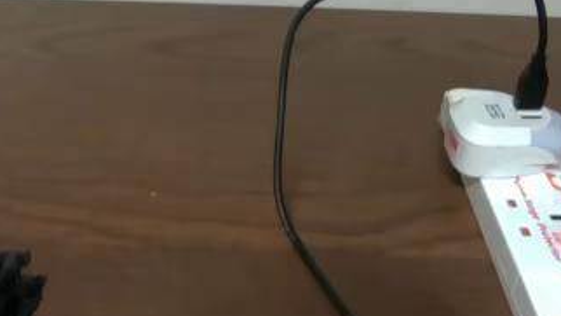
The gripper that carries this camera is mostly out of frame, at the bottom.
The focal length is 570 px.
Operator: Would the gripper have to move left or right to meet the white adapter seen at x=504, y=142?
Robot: Easy: right.
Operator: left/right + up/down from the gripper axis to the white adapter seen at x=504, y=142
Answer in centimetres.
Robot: It's 12.2 centimetres right and 9.3 centimetres down in the gripper's frame.
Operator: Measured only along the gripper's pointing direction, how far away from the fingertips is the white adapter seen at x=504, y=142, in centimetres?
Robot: About 22.1 centimetres.
